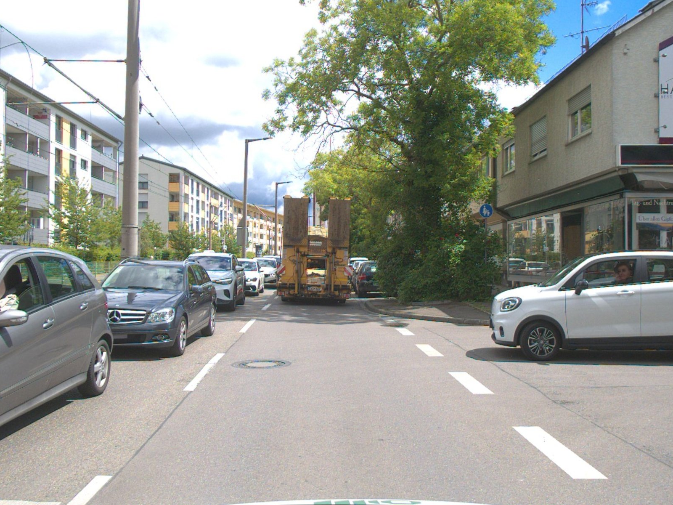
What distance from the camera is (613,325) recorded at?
31.2 feet

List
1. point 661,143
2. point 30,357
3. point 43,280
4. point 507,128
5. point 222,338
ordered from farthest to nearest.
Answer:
1. point 507,128
2. point 661,143
3. point 222,338
4. point 43,280
5. point 30,357

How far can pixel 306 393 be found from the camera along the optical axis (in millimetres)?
7920

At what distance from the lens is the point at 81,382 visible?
23.5 feet

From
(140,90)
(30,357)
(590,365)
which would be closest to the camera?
(30,357)

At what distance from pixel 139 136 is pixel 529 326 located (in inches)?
561

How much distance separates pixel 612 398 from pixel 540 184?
624 inches

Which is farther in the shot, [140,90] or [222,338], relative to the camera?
[140,90]

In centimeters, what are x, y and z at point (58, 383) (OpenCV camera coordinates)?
(-266, 120, 650)

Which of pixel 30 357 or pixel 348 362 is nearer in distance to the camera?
pixel 30 357

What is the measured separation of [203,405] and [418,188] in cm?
1492

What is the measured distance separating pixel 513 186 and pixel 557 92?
5457 millimetres

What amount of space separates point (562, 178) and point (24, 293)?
682 inches

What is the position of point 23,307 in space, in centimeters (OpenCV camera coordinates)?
(-292, 49, 633)

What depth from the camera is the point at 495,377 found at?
8.98 metres

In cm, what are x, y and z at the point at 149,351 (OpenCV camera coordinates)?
(-278, 140, 1009)

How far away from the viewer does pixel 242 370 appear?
9865 millimetres

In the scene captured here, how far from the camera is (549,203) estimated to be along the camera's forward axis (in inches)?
875

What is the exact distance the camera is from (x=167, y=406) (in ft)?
24.0

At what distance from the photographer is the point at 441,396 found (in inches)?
306

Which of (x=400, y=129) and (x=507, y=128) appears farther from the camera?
(x=507, y=128)

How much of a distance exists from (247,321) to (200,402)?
959cm

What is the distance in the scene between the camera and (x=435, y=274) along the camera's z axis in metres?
21.4
